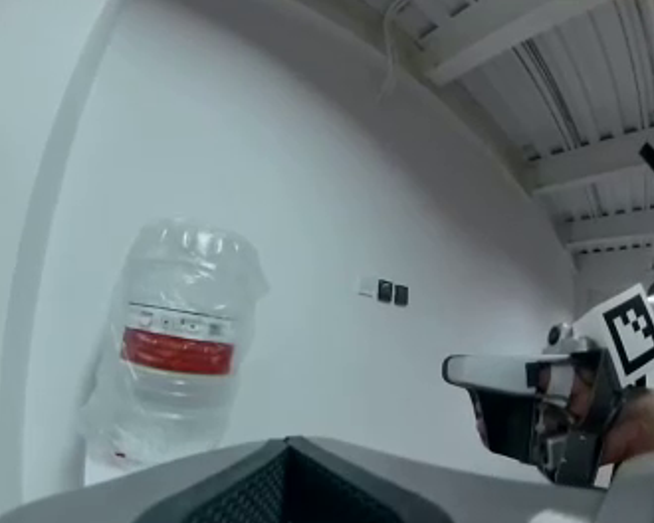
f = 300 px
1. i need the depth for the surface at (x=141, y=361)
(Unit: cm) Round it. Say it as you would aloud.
Forty centimetres.
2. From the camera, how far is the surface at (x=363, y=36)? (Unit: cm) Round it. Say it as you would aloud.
One hundred fifty-seven centimetres.
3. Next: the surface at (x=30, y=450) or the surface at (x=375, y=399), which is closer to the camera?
The surface at (x=30, y=450).
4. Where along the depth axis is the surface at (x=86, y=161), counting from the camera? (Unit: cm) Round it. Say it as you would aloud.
Sixty-seven centimetres.
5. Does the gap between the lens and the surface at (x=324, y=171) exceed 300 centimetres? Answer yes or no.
No.
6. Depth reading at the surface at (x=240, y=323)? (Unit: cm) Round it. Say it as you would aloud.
Fifty-two centimetres.
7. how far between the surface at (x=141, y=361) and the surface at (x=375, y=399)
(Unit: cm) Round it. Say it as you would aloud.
One hundred twenty centimetres.
